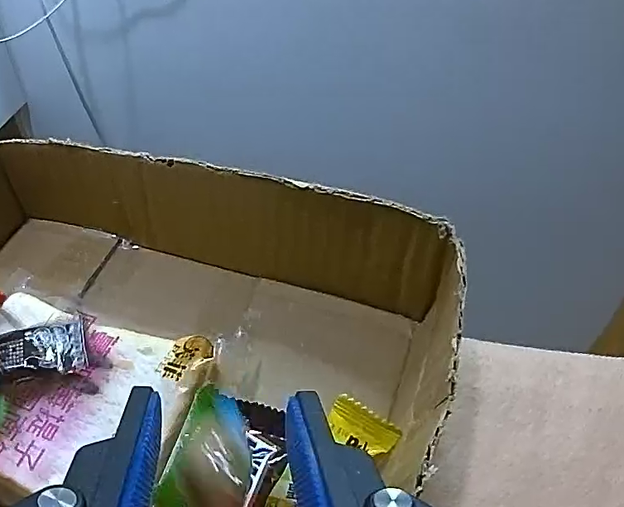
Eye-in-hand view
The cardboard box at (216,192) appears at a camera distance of 22.9 centimetres.
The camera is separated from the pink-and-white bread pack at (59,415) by 16.0 centimetres.
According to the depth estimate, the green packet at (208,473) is 15.6 centimetres from the camera.
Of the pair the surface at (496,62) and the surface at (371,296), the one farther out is the surface at (496,62).
